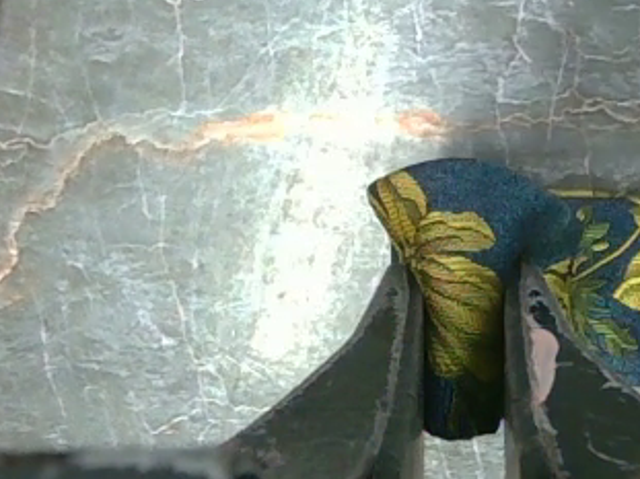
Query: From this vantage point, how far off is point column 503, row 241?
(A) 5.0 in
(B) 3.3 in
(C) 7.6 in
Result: (A) 5.0 in
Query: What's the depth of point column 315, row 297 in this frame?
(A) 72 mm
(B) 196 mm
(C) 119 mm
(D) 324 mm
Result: (B) 196 mm
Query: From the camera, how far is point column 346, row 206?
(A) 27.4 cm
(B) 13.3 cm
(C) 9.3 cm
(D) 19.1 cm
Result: (D) 19.1 cm
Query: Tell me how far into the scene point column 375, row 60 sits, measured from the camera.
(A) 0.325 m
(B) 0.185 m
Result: (B) 0.185 m
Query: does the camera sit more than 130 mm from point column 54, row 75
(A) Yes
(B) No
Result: (A) Yes
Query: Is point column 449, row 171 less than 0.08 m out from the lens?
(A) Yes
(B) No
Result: (B) No
